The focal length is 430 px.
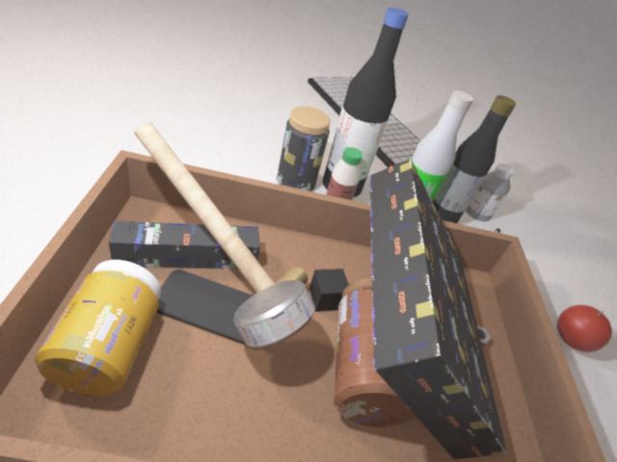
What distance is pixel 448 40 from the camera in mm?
1556

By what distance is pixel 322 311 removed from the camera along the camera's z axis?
56.4 cm

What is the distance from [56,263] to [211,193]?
0.751 feet

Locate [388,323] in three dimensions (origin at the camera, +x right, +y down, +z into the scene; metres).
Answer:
(0.070, 0.081, 0.371)

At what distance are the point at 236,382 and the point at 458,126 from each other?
457mm

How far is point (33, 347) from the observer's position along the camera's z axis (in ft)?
1.492

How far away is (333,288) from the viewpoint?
54.5 centimetres

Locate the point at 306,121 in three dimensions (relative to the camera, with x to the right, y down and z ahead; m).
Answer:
(-0.004, -0.167, 0.651)

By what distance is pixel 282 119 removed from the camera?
91.0cm

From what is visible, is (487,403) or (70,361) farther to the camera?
(487,403)

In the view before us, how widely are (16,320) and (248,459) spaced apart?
0.862ft

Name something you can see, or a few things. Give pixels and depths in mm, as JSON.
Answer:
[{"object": "jar", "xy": [303, 147], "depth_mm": 665}, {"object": "box", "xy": [174, 244], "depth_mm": 537}, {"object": "bottle", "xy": [368, 101], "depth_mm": 632}]

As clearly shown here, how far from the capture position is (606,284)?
0.730m

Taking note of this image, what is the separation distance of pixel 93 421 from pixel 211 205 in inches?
10.14

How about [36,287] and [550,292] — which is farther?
[550,292]

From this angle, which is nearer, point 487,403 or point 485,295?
point 487,403

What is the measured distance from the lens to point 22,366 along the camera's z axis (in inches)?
17.29

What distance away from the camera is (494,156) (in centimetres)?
66.1
